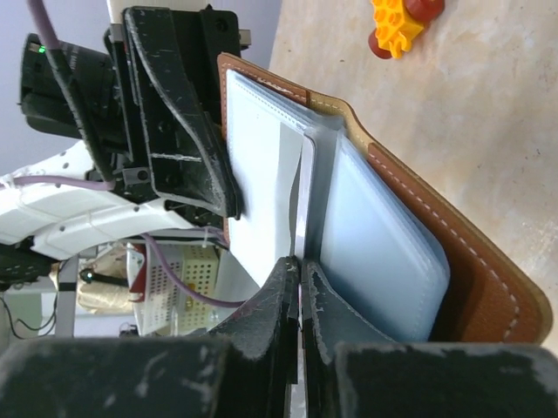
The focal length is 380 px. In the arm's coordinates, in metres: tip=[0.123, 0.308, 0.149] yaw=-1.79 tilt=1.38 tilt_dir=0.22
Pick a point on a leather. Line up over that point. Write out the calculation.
Leather: at (495, 308)
Where the gripper would land: (530, 272)
Gap right in the picture ≈ 0.081 m (measured in the arm's xy plane; from this camera angle, the point appears left of the landing spot)
Gap up in the picture ≈ -0.015 m
Picture right, in the arm's axes = (cos(yaw), sin(yaw)) = (cos(-1.79), sin(-1.79)) = (-0.217, -0.976)
Picture up, in the arm's axes = (-sin(yaw), cos(yaw)) = (0.976, -0.217)
Move = gap right × picture right + gap up × picture up = 0.081 × (-0.217, -0.976) + (-0.015) × (0.976, -0.217) = (-0.032, -0.076) m
Target = tip + move = (0.123, 0.308) + (-0.032, -0.076) = (0.091, 0.232) m
Length of the move = √((-0.032)² + (-0.076)²) = 0.082 m
Lined up to begin with (within 0.02 m)? 0.082 ≥ 0.02, so no
